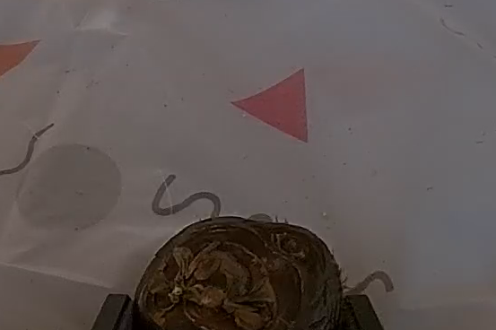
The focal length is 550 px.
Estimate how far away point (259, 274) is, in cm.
11.0
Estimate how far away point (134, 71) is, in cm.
18.1
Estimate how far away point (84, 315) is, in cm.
12.3
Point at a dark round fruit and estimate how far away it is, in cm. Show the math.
Pixel: (239, 303)
Edge pixels: (135, 296), (341, 320)
Span in the image = sqrt((341 - 135)^2 + (320 - 296)^2) = 207 px
Physical span: about 4.2 cm
Depth = focal length * physical span / span in the image = 550 * 4.2 / 207 = 11.2 cm
